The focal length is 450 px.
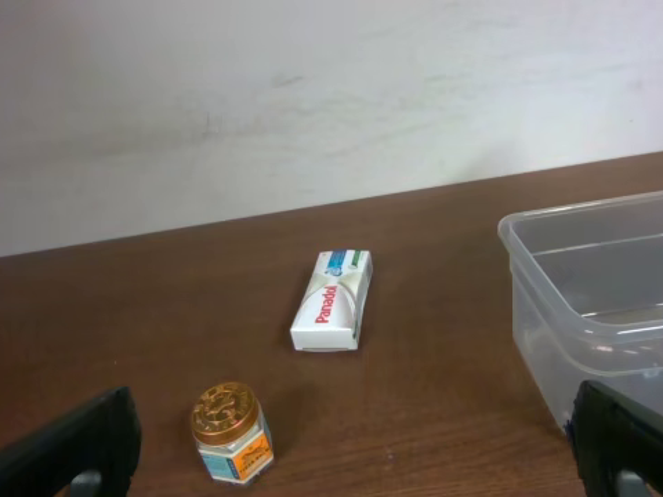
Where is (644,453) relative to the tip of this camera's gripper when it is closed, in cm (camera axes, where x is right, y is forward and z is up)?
(4.5, -2.7, 0.1)

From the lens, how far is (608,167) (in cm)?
58.2

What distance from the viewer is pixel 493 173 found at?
61.0 centimetres

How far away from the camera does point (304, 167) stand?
1.975ft

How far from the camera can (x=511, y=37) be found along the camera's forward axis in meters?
0.528

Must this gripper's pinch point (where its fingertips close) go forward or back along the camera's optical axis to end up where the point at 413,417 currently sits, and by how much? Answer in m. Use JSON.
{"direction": "forward", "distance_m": 0.199}

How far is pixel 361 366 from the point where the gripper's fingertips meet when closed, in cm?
25.6

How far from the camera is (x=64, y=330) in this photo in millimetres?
459

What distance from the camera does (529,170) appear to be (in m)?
0.609

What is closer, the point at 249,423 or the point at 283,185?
the point at 249,423

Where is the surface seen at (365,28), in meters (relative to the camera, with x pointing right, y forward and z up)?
(0.040, 0.523, 0.258)

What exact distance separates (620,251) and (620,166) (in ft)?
1.110

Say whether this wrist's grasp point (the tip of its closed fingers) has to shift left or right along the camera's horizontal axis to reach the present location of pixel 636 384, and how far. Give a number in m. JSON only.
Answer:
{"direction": "right", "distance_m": 0.147}

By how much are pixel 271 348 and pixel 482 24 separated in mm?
443

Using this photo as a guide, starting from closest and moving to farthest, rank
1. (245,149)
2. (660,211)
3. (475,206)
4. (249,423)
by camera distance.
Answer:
(249,423) < (660,211) < (475,206) < (245,149)

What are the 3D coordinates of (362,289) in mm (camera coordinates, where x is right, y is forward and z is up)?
(29, 405, -37)

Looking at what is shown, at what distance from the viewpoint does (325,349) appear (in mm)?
362

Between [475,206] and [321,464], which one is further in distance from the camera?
[475,206]

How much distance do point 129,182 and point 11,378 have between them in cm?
28.5

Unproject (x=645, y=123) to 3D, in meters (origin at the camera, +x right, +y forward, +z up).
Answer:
(0.428, 0.580, 0.170)

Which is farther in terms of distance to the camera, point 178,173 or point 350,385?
point 178,173

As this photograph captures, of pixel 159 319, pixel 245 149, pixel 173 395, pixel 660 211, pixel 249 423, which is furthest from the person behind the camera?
pixel 245 149

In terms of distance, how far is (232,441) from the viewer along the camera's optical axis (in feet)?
0.830

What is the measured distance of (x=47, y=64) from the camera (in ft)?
1.770

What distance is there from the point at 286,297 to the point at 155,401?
148mm

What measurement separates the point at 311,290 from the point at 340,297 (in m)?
0.030

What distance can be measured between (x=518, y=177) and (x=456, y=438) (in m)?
0.433
